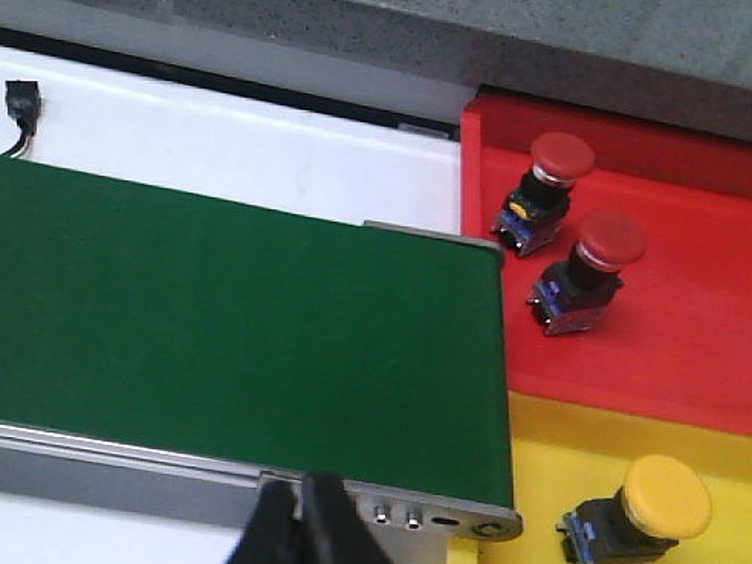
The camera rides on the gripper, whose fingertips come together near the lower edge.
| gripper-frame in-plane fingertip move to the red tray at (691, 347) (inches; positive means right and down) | 9.4, 4.1 |
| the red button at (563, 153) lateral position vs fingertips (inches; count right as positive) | 5.9 |
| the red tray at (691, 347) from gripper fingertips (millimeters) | 428 |
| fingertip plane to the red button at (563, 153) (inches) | 14.0 |
